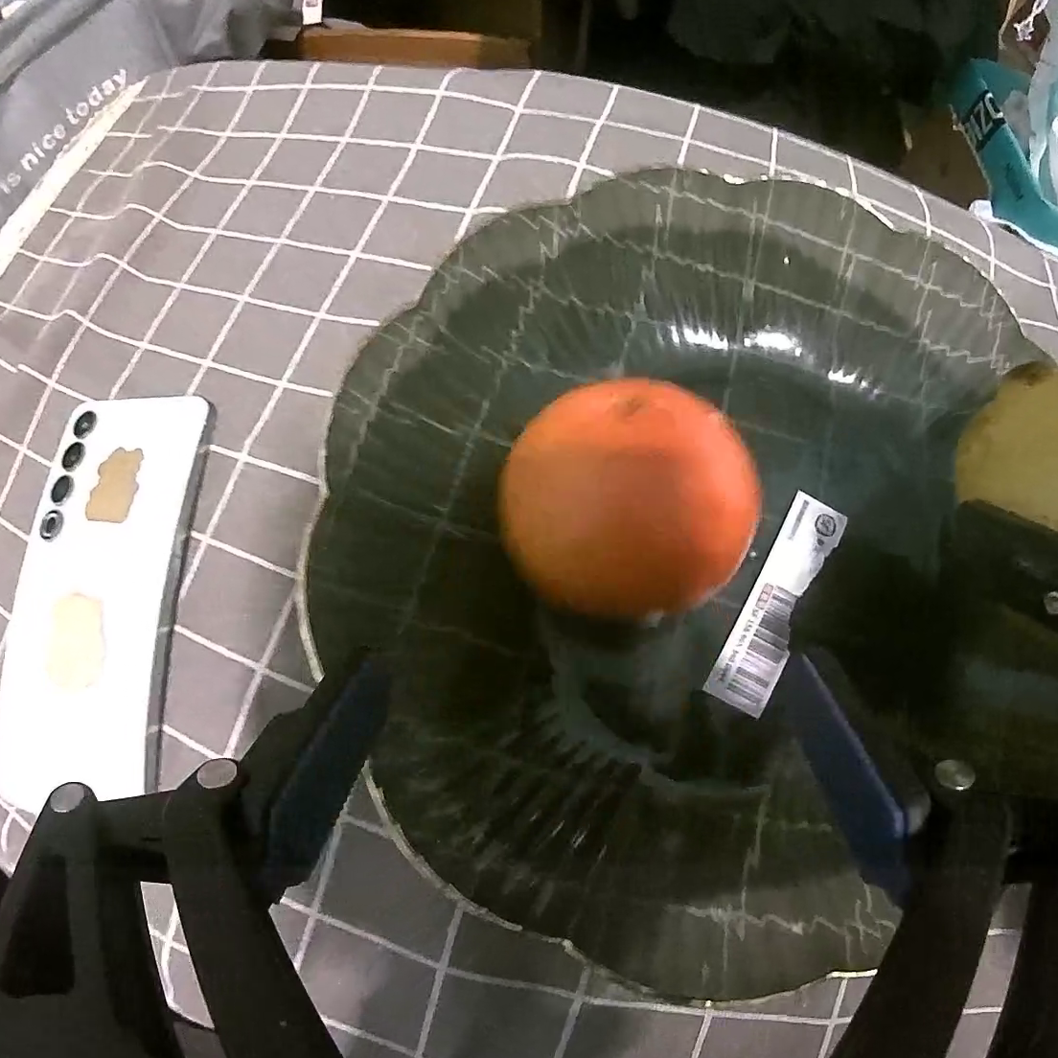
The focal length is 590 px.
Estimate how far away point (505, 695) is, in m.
0.16
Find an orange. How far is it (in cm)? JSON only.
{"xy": [627, 497], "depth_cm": 12.6}
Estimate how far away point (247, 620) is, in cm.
16.2
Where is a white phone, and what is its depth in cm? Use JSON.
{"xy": [95, 597], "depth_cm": 14.4}
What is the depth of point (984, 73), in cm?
36.5
